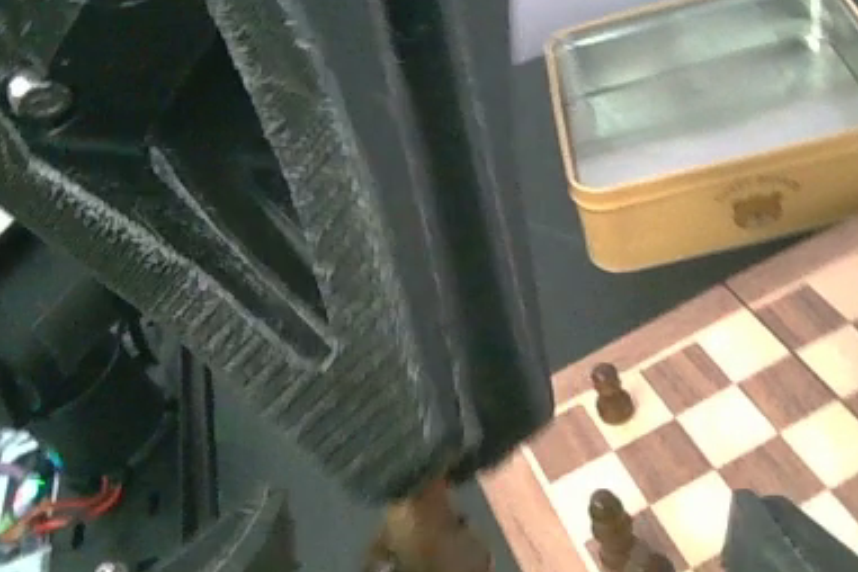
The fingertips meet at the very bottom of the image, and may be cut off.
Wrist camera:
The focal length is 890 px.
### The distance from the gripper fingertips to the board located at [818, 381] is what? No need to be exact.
approx 30 cm

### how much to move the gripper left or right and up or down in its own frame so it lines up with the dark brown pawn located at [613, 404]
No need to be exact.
The gripper should go 5 cm right and 15 cm down.

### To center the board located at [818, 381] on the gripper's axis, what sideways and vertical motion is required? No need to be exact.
In the gripper's frame, pointing the fingers straight at the board located at [818, 381] calls for a shift of 13 cm right and 14 cm down.

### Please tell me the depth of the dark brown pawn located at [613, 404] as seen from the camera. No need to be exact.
Depth: 37 cm.

